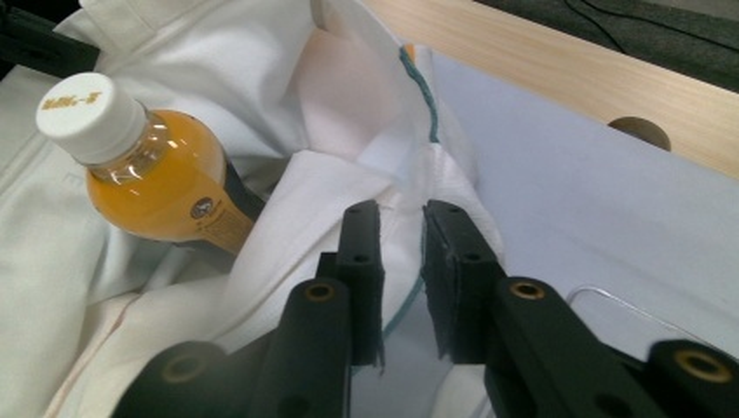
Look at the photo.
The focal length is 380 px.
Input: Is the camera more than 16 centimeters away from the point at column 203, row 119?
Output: yep
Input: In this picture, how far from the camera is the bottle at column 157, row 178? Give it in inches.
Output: 6.0
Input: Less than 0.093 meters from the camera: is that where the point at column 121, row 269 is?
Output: nope
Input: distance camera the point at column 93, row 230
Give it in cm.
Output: 22.3
